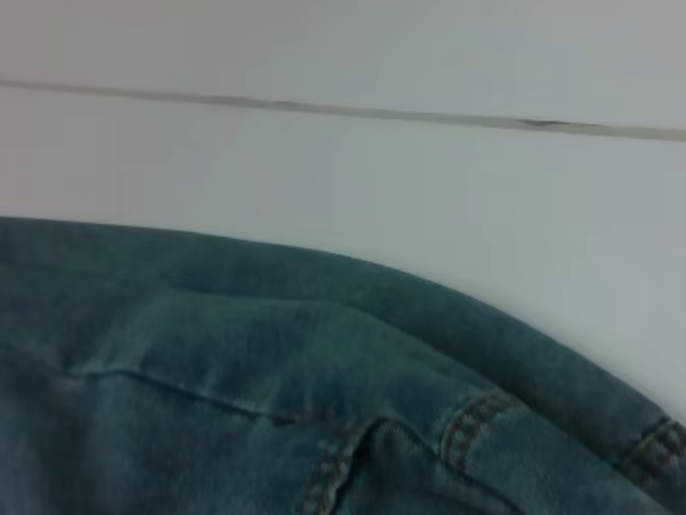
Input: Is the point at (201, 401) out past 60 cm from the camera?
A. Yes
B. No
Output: B
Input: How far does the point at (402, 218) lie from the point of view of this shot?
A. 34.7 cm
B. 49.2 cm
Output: A
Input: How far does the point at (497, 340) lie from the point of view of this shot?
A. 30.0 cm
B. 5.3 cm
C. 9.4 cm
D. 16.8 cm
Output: A
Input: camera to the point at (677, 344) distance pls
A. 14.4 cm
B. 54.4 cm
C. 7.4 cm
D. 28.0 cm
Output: D
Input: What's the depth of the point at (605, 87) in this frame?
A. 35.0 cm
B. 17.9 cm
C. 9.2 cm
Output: A
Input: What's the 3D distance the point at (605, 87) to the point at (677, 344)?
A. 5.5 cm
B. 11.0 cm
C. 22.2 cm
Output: B
